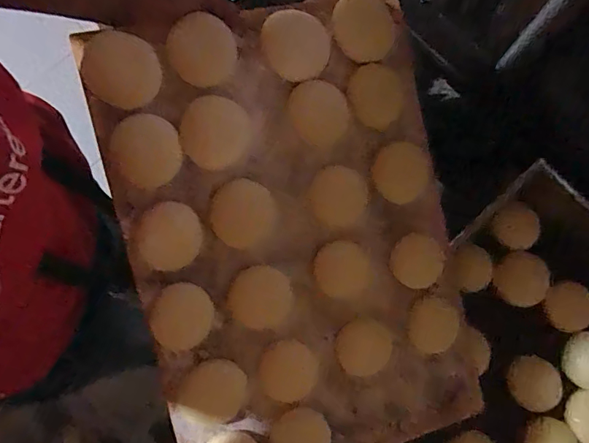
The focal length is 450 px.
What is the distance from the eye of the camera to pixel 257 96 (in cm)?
58.9

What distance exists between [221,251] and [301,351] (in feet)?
0.550

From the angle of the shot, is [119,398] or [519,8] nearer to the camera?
[519,8]

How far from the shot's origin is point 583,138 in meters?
0.897

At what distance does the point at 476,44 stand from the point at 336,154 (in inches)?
20.80

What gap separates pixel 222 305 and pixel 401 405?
0.948 ft

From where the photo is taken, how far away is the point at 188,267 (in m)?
0.550

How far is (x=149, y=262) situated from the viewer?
1.767 feet

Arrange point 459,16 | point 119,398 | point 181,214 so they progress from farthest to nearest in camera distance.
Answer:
point 119,398
point 459,16
point 181,214

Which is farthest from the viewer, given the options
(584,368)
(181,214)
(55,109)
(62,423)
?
(62,423)

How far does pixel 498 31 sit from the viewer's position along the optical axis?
877 mm

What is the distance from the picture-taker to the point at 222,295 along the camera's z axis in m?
0.563

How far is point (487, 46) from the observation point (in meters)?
0.921

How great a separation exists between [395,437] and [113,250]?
1.675 feet

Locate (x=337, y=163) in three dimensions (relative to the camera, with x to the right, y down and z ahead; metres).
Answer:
(0.056, -0.076, 0.598)

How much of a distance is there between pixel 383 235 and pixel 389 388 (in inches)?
8.29

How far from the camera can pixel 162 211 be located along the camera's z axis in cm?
53.8

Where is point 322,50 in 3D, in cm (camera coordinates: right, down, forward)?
(3.5, -21.4, 57.2)

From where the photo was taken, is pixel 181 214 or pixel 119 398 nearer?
pixel 181 214

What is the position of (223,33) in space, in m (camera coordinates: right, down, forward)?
(-0.088, -0.232, 0.560)

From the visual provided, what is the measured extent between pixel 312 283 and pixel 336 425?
0.190 metres

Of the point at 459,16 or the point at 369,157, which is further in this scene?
the point at 459,16

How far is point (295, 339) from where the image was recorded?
1.926ft
